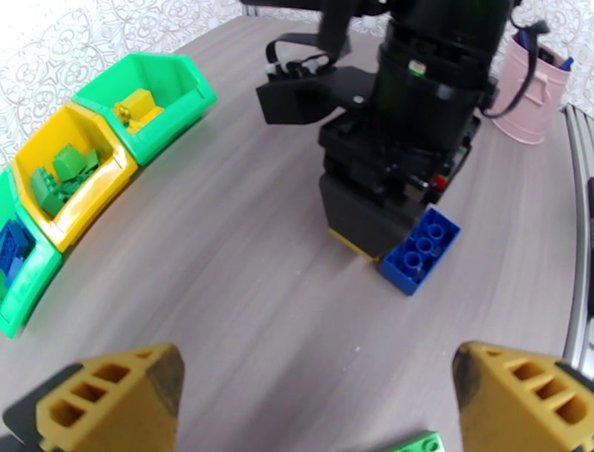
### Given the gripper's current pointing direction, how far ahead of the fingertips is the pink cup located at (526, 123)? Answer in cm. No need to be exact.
25cm

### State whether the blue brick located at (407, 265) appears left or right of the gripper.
right

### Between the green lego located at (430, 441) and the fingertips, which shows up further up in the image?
the fingertips

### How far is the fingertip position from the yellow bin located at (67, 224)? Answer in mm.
268mm

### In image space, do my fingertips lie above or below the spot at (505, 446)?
above

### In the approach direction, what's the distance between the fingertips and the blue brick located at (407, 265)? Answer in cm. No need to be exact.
11cm

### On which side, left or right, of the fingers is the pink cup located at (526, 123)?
right

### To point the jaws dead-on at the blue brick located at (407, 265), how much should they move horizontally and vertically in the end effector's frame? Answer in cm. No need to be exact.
right 7cm and down 4cm

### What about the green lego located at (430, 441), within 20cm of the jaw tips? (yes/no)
yes

